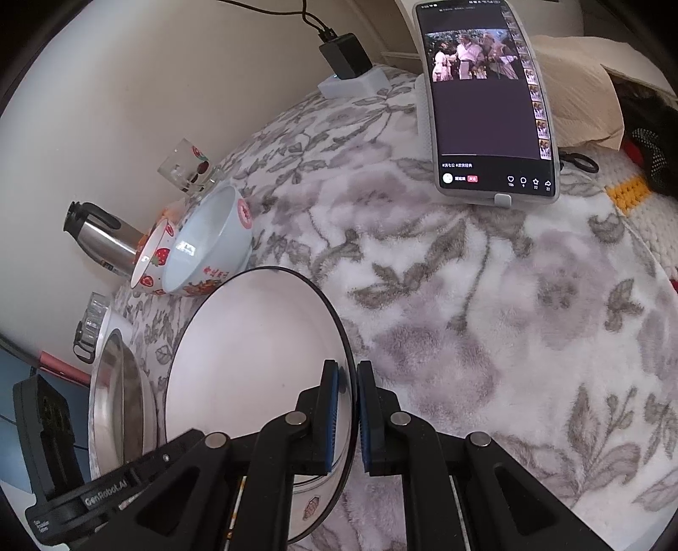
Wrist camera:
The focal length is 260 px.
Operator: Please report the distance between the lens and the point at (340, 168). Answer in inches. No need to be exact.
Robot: 9 in
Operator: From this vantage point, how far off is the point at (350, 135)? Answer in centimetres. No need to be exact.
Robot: 24 cm
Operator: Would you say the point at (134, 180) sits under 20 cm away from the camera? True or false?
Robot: false
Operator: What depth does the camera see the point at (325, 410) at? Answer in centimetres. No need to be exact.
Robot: 8 cm
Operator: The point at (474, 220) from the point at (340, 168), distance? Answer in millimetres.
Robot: 138 mm
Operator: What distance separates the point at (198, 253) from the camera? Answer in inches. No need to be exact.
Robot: 10 in
